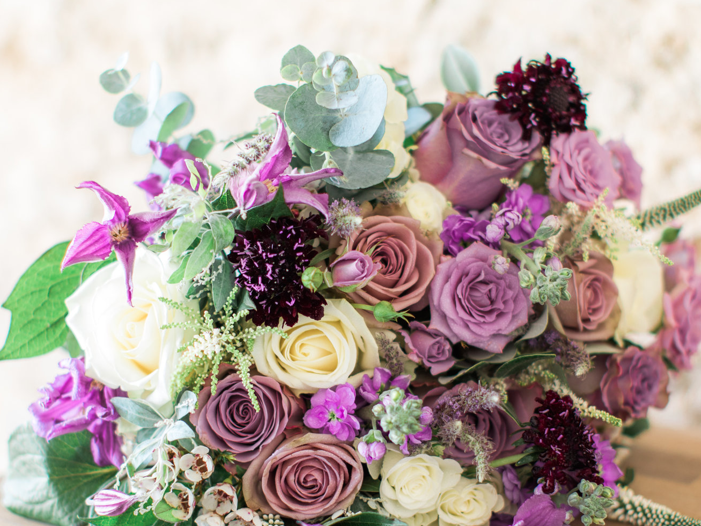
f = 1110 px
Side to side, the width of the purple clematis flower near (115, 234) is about 2.2 inches.
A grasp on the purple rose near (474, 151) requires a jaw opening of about 2.1 inches.
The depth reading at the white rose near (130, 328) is 20.1 inches.
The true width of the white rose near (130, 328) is 2.5 inches.
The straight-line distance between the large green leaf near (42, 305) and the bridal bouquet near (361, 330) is 6.6 inches.
